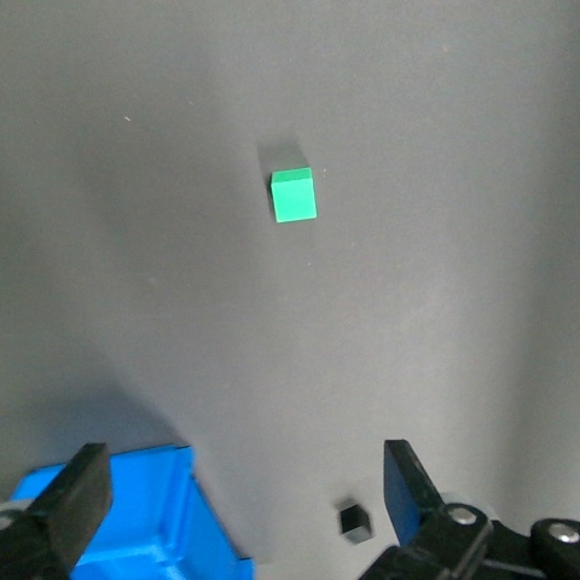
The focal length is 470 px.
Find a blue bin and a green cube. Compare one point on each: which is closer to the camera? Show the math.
Blue bin: pixel (160, 532), depth ≈ 49.4 cm
Green cube: pixel (291, 186), depth ≈ 39.7 cm
Comparison: 39.7 < 49.4
Closer to the camera: green cube
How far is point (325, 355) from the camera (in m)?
0.53
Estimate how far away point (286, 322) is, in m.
0.51
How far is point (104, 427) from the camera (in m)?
0.59
